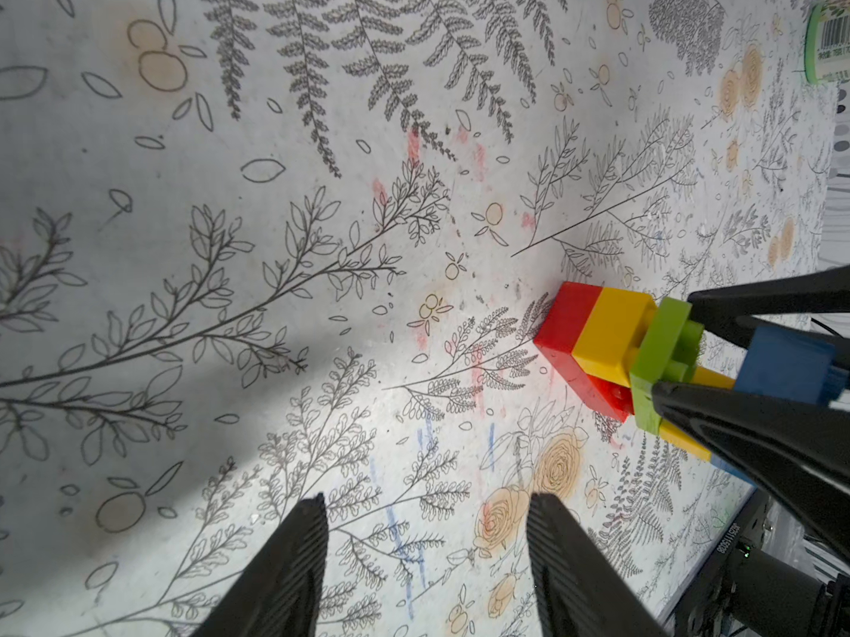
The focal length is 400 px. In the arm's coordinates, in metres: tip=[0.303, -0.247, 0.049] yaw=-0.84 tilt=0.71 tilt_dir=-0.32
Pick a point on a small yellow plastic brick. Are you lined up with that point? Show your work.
Small yellow plastic brick: at (623, 313)
Going straight down, the gripper lands at: (347, 442)
Offset right in the picture: about 0.100 m
Offset up in the picture: about 0.031 m
Picture right, in the arm's axes = (cos(yaw), sin(yaw)) = (cos(-0.84), sin(-0.84)) = (0.667, -0.745)
Picture up, in the arm's axes = (-sin(yaw), cos(yaw)) = (0.745, 0.667)
Move = offset right * picture right + offset up * picture up = 0.100 * (0.667, -0.745) + 0.031 * (0.745, 0.667) = (0.090, -0.054) m
Target = tip + move = (0.303, -0.247) + (0.090, -0.054) = (0.393, -0.301) m
Distance to move = sqrt(0.090^2 + (-0.054)^2) = 0.105 m
Lined up (within 0.02 m)? 0.105 >= 0.02, so no
